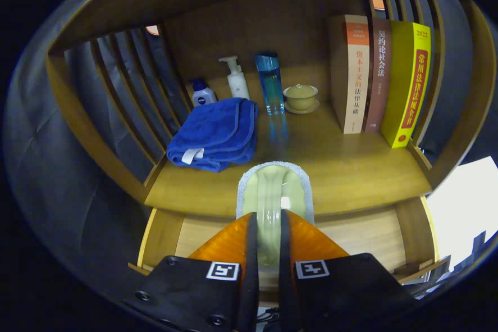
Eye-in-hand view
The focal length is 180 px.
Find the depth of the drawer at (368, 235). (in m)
About 0.292m.
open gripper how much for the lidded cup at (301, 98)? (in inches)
About 3.0in.
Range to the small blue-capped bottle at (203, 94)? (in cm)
About 46.8cm.
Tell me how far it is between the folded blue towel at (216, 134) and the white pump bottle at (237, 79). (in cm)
About 19.4cm.
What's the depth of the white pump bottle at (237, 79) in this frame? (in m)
About 0.443m.
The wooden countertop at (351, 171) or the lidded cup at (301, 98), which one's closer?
The wooden countertop.
